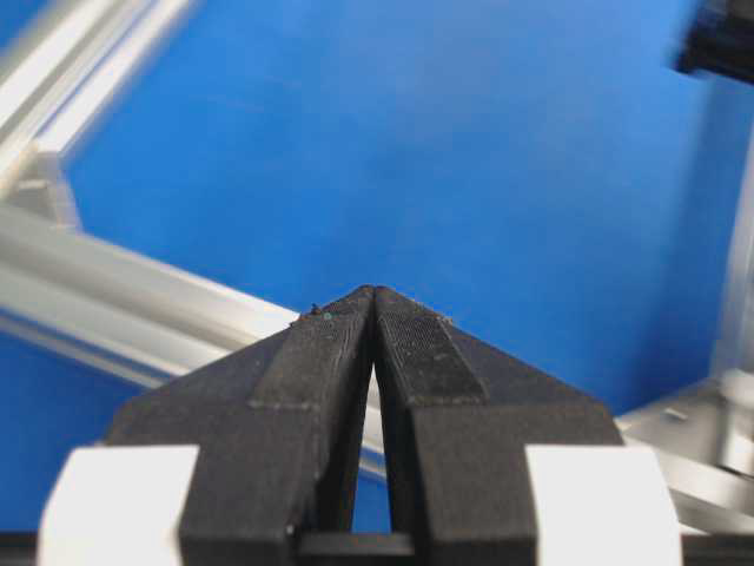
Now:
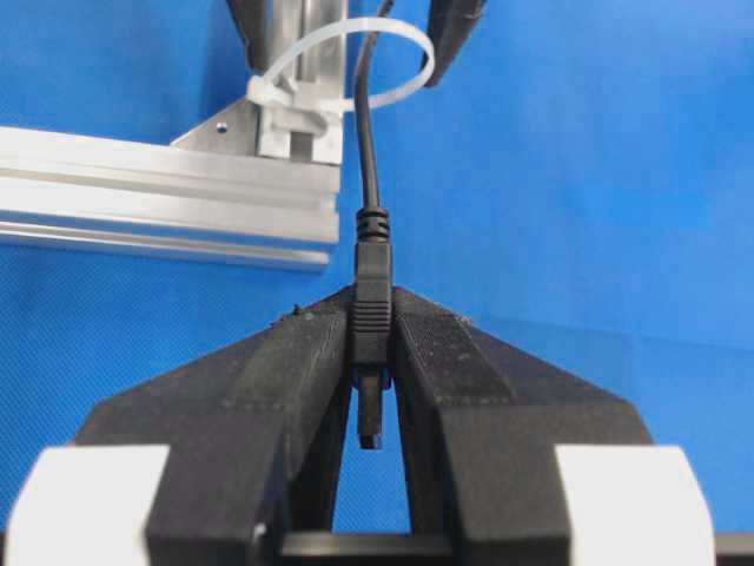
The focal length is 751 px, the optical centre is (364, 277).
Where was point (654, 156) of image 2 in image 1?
out of view
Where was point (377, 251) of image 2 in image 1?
out of view
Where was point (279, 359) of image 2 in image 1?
on the gripper
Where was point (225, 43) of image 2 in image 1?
[666, 302]
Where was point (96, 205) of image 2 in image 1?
hidden
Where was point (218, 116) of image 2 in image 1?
[672, 405]
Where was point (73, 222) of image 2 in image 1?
hidden
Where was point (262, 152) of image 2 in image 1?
[728, 469]
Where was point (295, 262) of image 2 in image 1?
out of view
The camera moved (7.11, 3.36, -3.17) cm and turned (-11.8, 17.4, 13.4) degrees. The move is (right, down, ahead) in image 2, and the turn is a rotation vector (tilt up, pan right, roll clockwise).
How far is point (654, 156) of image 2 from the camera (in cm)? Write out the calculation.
Match in image 1: out of view, so can't triangulate
Estimated depth ≈ 32.4 cm
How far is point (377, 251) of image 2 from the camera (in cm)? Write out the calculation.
Match in image 1: out of view, so can't triangulate
Estimated depth ≈ 15.3 cm
